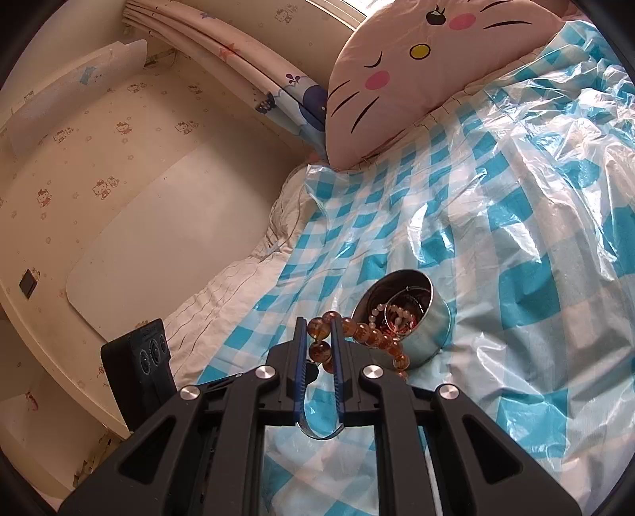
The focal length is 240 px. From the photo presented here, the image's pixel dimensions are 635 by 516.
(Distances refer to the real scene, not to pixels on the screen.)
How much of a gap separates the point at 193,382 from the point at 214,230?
0.684 m

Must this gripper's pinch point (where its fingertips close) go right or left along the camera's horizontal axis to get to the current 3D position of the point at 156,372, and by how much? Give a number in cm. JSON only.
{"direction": "left", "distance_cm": 12.2}

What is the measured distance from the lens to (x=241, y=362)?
430mm

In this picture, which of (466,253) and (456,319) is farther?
(466,253)

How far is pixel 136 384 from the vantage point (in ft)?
0.348

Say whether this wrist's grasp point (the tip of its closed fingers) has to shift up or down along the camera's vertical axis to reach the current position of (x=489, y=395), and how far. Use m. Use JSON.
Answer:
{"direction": "down", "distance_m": 0.058}

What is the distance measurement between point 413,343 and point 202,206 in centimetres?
99.8

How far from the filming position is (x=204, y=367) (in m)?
0.441

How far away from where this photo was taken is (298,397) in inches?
2.84

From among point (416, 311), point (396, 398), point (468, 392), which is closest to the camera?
point (396, 398)

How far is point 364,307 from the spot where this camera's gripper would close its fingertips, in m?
0.158

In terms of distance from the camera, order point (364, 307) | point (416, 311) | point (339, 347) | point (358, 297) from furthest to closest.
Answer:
point (358, 297), point (364, 307), point (416, 311), point (339, 347)

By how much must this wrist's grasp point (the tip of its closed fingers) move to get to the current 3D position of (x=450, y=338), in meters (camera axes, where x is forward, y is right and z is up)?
(0.071, 0.123, -0.032)

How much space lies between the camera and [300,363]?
8.7 cm

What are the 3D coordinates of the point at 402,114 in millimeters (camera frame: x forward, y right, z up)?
(692, 287, 523)

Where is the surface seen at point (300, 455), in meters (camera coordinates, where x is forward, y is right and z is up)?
(0.193, -0.019, -0.192)

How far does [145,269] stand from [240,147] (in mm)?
780

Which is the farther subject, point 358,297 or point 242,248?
point 242,248

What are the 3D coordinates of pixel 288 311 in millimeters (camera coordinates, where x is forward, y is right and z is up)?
(495, -63, -92)

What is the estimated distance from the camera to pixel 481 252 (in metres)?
0.215

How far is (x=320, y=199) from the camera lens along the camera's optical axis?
77.3 centimetres

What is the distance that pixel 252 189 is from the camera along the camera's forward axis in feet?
3.606

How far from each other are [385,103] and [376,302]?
739 mm

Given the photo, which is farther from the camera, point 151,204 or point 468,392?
point 151,204

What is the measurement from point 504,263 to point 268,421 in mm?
226

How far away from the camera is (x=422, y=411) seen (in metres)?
0.065
